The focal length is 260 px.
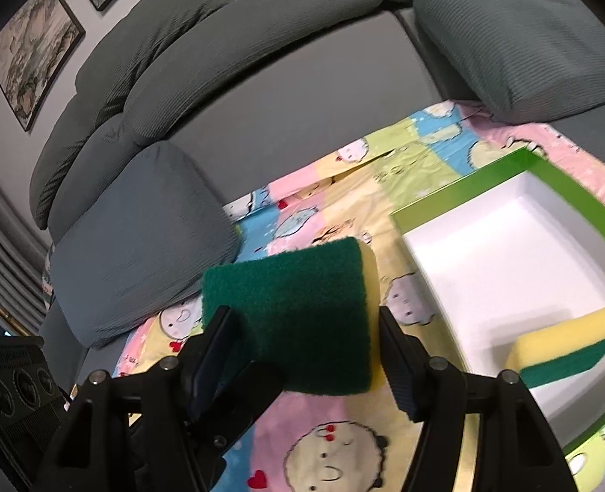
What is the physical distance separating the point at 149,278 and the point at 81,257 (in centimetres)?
28.8

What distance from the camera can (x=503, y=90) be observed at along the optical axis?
29.5 centimetres

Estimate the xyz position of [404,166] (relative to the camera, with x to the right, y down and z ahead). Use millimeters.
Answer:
(191, -149, 450)

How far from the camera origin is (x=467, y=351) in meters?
0.19

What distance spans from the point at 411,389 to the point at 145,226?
563mm

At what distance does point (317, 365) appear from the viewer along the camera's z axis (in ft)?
0.32

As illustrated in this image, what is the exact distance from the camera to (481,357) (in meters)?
0.18

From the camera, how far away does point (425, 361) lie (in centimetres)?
7.4

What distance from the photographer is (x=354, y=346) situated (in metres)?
0.09

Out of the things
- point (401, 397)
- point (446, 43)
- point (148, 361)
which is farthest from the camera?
point (148, 361)

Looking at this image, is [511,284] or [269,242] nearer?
[511,284]

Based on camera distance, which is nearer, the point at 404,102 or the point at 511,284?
the point at 511,284

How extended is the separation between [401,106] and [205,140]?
1.562 feet

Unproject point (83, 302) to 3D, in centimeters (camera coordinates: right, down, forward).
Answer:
(-61.7, 16.0, 53.4)

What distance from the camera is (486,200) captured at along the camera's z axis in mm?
254

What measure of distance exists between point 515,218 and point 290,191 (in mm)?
463

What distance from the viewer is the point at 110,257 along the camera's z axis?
1.643ft

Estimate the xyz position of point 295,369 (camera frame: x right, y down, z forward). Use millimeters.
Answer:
(-3, 51, 100)

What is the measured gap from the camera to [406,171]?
1.431ft

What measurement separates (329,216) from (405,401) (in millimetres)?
414

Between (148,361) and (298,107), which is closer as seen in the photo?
(148,361)

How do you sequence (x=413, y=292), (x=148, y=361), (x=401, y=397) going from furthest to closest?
(x=148, y=361)
(x=413, y=292)
(x=401, y=397)

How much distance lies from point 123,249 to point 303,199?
0.44 meters
